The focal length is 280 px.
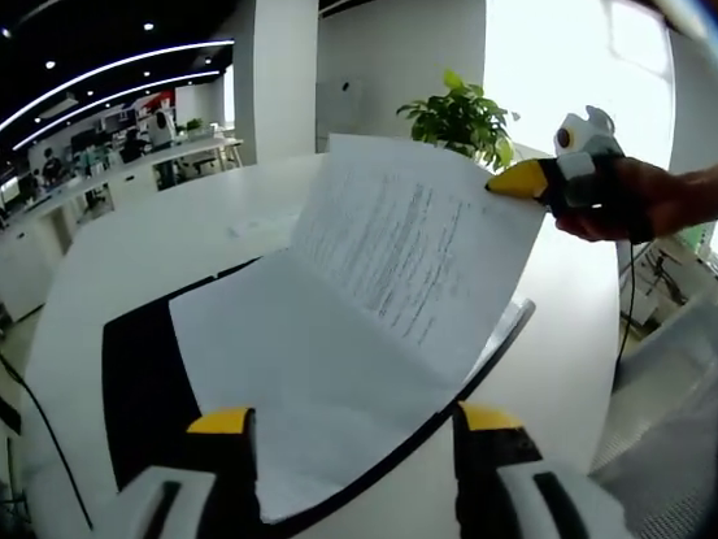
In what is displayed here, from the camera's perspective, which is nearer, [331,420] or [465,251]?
[331,420]

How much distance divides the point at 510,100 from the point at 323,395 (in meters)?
2.652

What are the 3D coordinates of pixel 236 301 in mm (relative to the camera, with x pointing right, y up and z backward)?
(-143, -37, -297)

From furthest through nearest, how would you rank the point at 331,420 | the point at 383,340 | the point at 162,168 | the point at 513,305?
the point at 162,168, the point at 513,305, the point at 383,340, the point at 331,420

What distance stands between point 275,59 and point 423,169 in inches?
112.39

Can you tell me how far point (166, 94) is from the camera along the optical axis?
4304mm

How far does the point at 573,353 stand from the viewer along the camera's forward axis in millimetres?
241

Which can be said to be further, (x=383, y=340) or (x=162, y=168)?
(x=162, y=168)

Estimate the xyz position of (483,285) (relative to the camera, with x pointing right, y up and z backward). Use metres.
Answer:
(0.102, -0.012, -0.207)

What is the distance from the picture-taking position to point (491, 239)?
0.203 m

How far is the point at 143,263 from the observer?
370 millimetres

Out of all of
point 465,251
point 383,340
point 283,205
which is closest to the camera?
point 465,251

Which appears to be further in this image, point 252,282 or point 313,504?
point 252,282

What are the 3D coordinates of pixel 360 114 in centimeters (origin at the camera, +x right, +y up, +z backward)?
(2.3, 185.9, -291.4)

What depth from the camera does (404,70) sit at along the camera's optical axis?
2.319 metres

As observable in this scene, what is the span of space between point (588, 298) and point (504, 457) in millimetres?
435

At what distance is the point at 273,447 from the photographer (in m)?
0.163

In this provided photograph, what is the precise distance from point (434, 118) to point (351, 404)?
85.5 centimetres

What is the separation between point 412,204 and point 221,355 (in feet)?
0.776

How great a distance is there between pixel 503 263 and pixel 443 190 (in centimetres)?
8.5

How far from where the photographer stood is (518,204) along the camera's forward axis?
0.187m

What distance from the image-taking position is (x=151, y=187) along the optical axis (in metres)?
1.662

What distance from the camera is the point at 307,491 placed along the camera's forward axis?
0.449 ft
